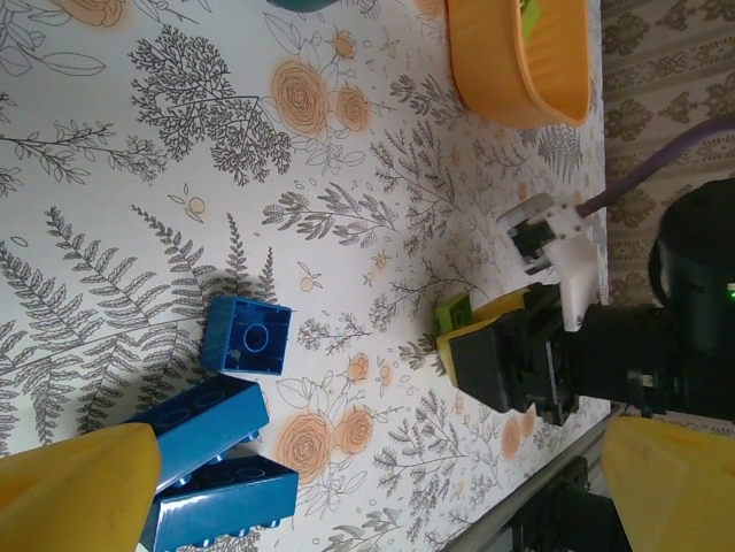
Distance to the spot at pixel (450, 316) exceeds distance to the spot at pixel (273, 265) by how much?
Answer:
0.103 m
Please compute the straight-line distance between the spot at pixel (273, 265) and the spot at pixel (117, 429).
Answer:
0.152 m
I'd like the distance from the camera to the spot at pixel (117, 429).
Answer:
0.086 m
